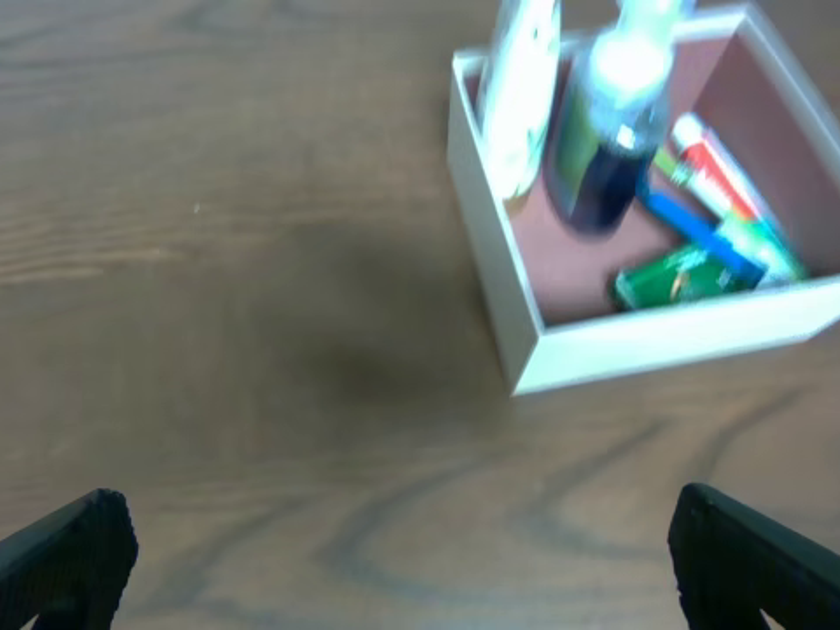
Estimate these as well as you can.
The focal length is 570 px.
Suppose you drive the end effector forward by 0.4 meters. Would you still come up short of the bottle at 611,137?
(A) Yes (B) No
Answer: (B)
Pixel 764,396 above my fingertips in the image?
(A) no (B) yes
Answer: (B)
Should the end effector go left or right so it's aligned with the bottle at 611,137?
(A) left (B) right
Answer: (B)
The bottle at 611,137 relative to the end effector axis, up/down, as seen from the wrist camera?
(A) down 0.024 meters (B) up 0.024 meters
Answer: (B)
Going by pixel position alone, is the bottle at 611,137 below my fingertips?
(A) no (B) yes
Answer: (A)
